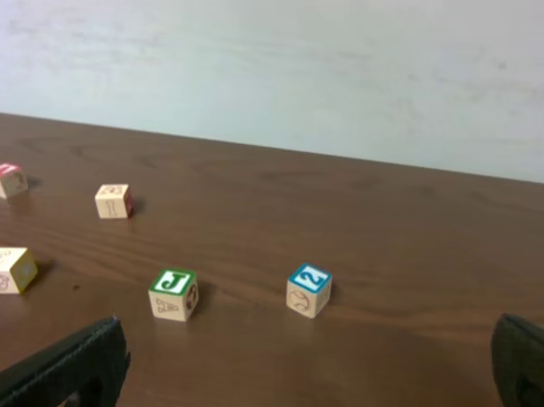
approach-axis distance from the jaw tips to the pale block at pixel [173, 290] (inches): 7.0
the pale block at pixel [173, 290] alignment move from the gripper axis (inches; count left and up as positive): +4.2, -4.6
